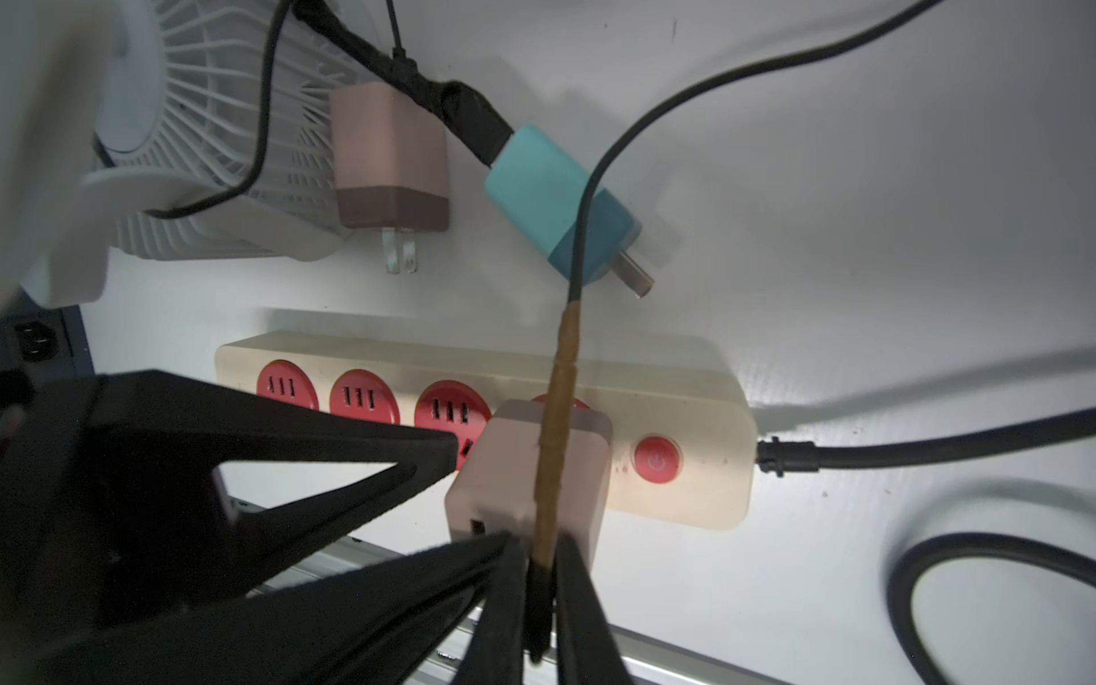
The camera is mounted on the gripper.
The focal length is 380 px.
Query: Which of these is closer to the viewer: the red button located at (656, 460) or the metal rail located at (683, 661)?
Result: the red button
Query: How far does the camera sit from the pink adapter located at (503, 474) (m)?
Result: 0.104 metres
Query: What gripper opening do I need for the red button located at (656, 460) (m)?
Result: 0.017 metres
